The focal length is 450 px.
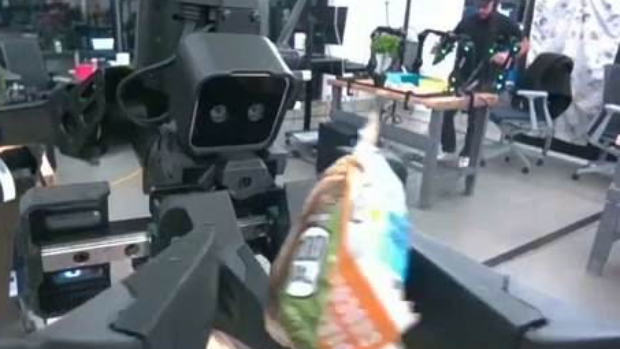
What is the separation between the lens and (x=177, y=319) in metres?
0.068

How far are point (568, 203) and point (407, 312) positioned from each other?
4.192 meters

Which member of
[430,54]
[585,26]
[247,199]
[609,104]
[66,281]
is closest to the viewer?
[66,281]

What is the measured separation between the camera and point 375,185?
0.095m

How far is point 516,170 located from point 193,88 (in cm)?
475.4

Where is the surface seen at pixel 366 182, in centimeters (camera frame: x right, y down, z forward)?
(1.1, 0.2, 9.4)

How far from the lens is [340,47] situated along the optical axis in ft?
14.800

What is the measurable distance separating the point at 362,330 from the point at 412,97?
333.0 centimetres

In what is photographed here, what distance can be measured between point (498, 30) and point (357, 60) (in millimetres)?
1532

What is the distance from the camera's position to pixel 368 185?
0.309 ft

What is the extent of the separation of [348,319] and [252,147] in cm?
14.2

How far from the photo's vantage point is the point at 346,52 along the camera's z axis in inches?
184.34

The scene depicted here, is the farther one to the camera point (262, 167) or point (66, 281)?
point (262, 167)

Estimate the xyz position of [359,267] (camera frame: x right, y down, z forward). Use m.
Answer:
(0.009, 0.018, 0.087)

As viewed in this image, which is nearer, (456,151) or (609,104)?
(456,151)

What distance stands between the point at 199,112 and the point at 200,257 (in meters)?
0.118

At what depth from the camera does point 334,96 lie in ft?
14.206

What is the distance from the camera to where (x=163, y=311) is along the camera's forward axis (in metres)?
0.062

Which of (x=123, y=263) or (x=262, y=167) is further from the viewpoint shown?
(x=262, y=167)

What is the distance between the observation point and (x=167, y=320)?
0.063 m

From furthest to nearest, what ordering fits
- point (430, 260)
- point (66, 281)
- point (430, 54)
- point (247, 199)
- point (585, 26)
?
1. point (585, 26)
2. point (430, 54)
3. point (247, 199)
4. point (66, 281)
5. point (430, 260)

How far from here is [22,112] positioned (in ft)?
1.137

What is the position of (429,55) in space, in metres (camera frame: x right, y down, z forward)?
(1.003, -1.014, 3.885)
